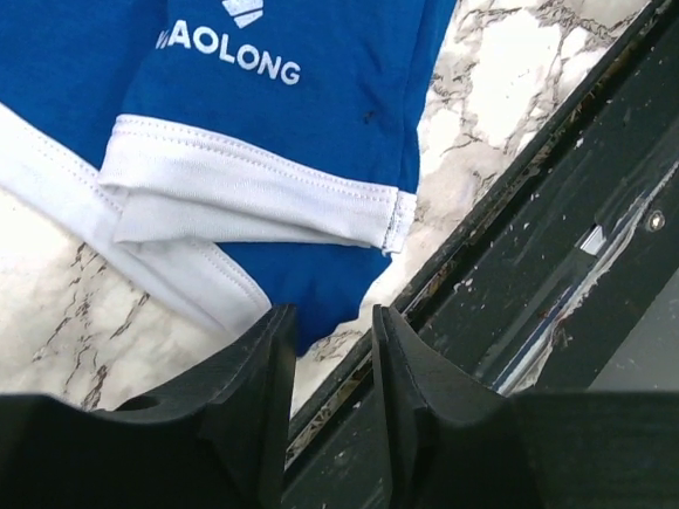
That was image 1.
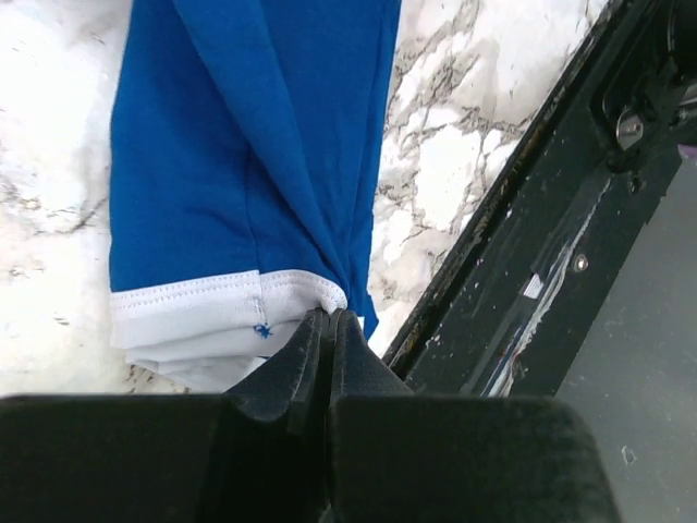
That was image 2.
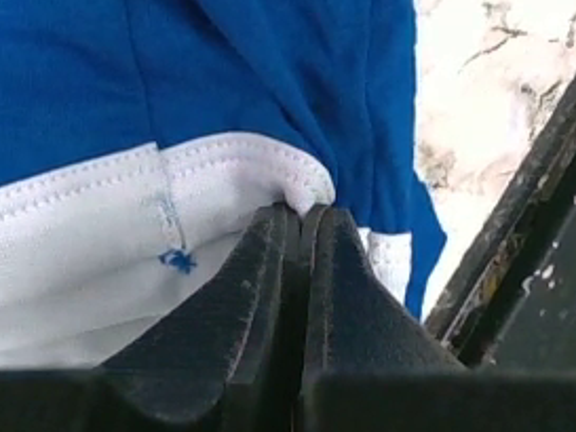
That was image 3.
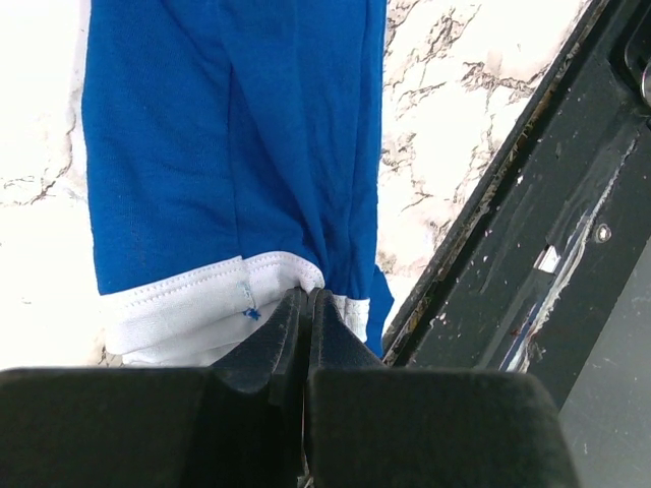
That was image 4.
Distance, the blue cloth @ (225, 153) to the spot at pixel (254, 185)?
Around 1.5 cm
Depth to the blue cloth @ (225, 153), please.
Around 13.9 cm
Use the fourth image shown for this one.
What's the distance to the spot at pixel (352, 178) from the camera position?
Around 15.9 cm
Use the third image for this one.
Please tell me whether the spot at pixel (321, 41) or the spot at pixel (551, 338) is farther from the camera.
The spot at pixel (551, 338)
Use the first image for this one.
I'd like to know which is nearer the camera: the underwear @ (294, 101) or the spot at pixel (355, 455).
The underwear @ (294, 101)
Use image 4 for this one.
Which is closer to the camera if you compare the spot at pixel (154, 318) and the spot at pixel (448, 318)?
The spot at pixel (154, 318)
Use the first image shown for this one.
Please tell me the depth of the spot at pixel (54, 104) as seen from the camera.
Around 12.9 cm
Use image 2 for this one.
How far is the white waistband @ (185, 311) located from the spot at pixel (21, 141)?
Around 7.8 cm
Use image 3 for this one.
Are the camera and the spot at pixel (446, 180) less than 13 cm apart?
No
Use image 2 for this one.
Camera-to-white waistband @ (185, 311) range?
Around 15.1 cm
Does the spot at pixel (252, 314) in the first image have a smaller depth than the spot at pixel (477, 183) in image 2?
Yes
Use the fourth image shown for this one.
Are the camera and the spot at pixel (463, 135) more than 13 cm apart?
Yes
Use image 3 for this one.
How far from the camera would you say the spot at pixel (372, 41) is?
Around 16.3 cm
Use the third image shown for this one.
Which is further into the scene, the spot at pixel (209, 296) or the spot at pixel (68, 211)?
The spot at pixel (68, 211)
